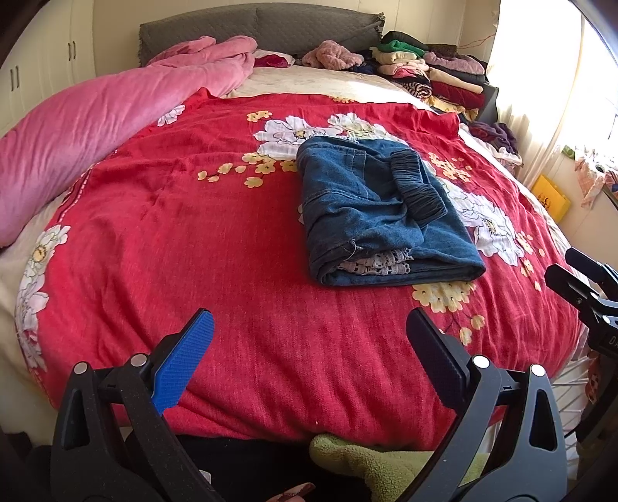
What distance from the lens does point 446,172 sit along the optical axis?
36.6 cm

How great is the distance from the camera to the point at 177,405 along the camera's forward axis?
118 millimetres

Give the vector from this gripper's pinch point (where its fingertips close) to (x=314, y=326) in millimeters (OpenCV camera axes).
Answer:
(4, 24, 37)

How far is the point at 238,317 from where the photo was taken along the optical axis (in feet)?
0.545

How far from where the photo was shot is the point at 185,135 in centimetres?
31.6

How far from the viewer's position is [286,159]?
30.9 cm

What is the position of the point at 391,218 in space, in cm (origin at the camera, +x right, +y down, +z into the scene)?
(6.6, -2.2, 18.2)

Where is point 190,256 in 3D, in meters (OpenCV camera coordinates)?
(-0.106, 0.009, 0.195)

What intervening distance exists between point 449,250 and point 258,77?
3.846 ft

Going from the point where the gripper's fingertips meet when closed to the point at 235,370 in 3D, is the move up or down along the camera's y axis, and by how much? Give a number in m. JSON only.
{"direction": "down", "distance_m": 0.050}

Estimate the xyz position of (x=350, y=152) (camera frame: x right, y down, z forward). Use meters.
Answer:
(0.048, -0.106, 0.252)

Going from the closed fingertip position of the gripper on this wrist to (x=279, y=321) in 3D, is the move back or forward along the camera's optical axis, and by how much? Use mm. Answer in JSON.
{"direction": "forward", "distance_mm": 37}

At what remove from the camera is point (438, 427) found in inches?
5.08

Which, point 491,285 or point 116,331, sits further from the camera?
point 491,285

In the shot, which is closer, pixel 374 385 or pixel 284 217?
pixel 374 385

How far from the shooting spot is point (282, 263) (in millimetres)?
201

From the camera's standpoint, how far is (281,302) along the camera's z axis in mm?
177

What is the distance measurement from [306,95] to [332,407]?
61.5cm

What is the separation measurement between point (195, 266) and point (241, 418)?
128 millimetres

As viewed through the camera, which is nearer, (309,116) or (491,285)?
(491,285)

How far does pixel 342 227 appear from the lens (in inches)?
6.57

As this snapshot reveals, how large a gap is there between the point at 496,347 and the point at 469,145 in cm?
60.8

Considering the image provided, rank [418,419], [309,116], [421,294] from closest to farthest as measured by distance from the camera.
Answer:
[418,419] → [421,294] → [309,116]

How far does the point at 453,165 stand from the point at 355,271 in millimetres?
382

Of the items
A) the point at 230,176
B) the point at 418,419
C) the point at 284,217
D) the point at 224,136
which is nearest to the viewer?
the point at 418,419

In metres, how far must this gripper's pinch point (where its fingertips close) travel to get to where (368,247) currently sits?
0.061

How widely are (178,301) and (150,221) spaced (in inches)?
4.47
